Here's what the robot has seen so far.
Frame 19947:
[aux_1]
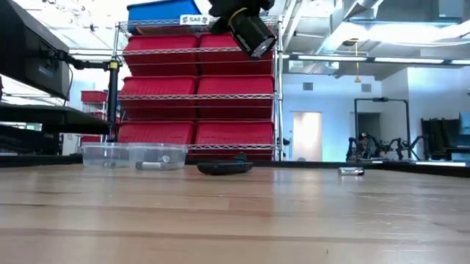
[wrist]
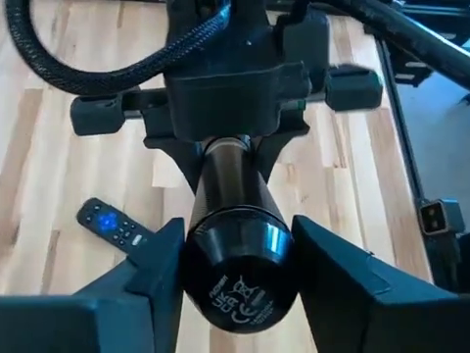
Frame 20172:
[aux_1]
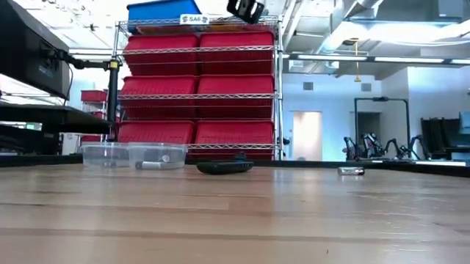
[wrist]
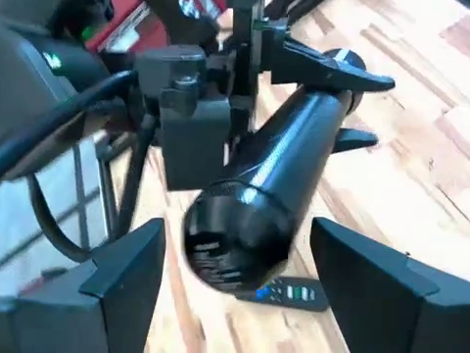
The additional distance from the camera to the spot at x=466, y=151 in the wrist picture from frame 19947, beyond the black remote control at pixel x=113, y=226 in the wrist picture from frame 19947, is 1.066 m.
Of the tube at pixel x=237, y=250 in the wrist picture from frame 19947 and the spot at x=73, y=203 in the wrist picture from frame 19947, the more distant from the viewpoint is the spot at x=73, y=203 in the wrist picture from frame 19947.
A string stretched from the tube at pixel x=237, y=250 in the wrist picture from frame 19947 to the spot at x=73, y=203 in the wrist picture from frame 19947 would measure 0.419 m.
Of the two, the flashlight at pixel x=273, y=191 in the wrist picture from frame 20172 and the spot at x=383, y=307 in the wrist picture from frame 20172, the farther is the flashlight at pixel x=273, y=191 in the wrist picture from frame 20172.
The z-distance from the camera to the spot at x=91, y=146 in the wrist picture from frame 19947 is 0.470 m.
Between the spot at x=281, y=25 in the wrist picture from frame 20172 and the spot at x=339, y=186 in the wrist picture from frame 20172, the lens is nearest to the spot at x=281, y=25 in the wrist picture from frame 20172.
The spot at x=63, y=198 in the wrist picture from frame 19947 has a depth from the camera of 0.432 m.
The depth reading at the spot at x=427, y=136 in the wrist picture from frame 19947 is 1.481 m.
